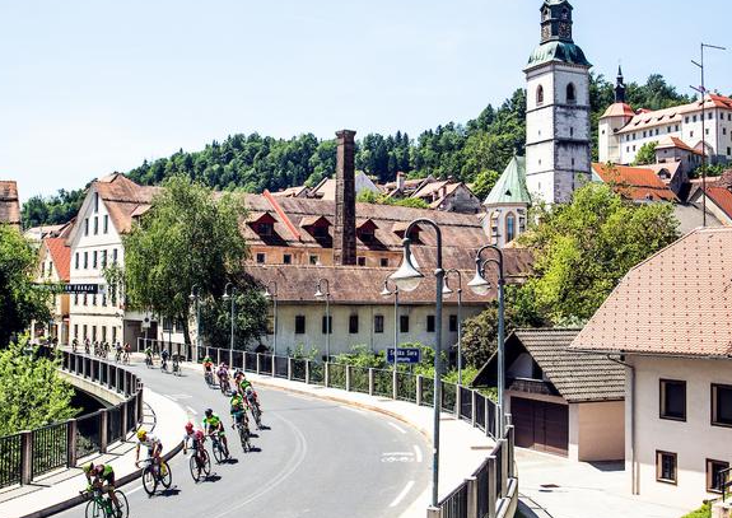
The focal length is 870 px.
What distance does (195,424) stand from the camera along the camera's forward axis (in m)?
28.8

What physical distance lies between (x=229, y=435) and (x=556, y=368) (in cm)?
1329

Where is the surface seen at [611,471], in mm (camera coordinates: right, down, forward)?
(8717, 7549, 31320)

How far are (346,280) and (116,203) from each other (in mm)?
20918

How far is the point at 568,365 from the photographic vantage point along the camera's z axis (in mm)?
34051

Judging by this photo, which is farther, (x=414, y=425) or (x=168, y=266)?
(x=168, y=266)

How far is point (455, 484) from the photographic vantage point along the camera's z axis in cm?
1982

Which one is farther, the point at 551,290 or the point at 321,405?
the point at 551,290

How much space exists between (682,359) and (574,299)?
115ft

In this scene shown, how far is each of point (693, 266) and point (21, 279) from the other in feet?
143

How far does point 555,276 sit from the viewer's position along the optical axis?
62.1m

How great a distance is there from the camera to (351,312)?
60983mm

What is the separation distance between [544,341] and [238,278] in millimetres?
27964

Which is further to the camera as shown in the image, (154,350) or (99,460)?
(154,350)

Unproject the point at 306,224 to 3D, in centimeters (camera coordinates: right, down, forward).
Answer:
(-532, -305, 7722)

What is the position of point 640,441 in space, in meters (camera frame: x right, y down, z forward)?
(8.74, 5.79, 28.06)

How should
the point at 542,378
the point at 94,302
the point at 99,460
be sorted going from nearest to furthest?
the point at 99,460
the point at 542,378
the point at 94,302

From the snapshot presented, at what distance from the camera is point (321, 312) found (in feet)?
196

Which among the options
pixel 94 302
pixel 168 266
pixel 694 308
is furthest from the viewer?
pixel 94 302

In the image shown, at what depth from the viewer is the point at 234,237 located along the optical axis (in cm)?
5816

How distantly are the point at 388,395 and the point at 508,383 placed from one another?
496 centimetres

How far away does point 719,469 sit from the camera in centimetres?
2575

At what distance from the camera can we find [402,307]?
63.1 metres
